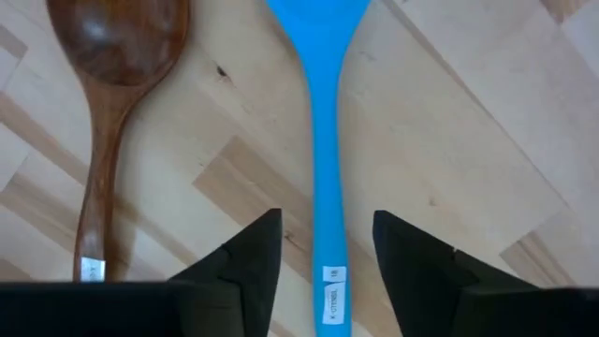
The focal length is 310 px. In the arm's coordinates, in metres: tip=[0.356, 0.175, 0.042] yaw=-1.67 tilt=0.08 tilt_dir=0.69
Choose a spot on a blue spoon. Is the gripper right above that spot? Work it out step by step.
Blue spoon: pixel (323, 140)
Spot straight below the gripper: (326, 182)
Offset right in the image ≈ -0.002 m
Offset up in the image ≈ 0.021 m
Image right, in the arm's axes = (cos(yaw), sin(yaw)) = (cos(-1.67), sin(-1.67)) = (-0.099, -0.995)
Image up, in the arm's axes = (-sin(yaw), cos(yaw)) = (0.995, -0.099)
Move = offset right * image right + offset up * image up = -0.002 * (-0.099, -0.995) + 0.021 * (0.995, -0.099) = (0.021, 0.000) m
Target = tip + move = (0.356, 0.175) + (0.021, 0.000) = (0.377, 0.175) m
Distance to move = sqrt(0.021^2 + 0.000^2) = 0.021 m
Lined up (within 0.02 m)? 0.021 >= 0.02, so no
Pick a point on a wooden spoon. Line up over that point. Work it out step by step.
Wooden spoon: pixel (98, 112)
Spot straight below the gripper: (326, 182)
Offset right in the image ≈ -0.109 m
Offset up in the image ≈ 0.033 m
Image right, in the arm's axes = (cos(yaw), sin(yaw)) = (cos(-1.67), sin(-1.67)) = (-0.099, -0.995)
Image up, in the arm's axes = (-sin(yaw), cos(yaw)) = (0.995, -0.099)
Move = offset right * image right + offset up * image up = -0.109 * (-0.099, -0.995) + 0.033 * (0.995, -0.099) = (0.044, 0.105) m
Target = tip + move = (0.356, 0.175) + (0.044, 0.105) = (0.400, 0.280) m
Distance to move = sqrt(0.044^2 + 0.105^2) = 0.114 m
Lined up to begin with (within 0.02 m)? 0.114 >= 0.02, so no
